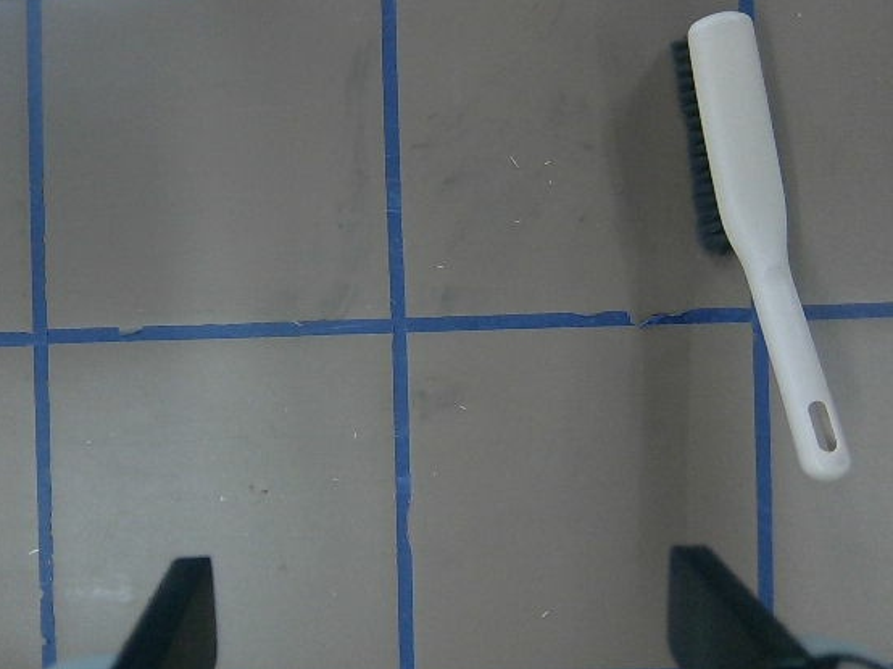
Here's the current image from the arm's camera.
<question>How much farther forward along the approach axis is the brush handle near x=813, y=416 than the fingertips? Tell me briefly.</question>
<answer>About 248 millimetres along the axis.</answer>
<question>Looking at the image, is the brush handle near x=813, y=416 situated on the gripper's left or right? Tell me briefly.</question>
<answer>Hmm, right.</answer>
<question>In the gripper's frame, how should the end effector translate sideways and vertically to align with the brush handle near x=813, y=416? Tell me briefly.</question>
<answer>Move 222 millimetres to the right and 32 millimetres down.</answer>
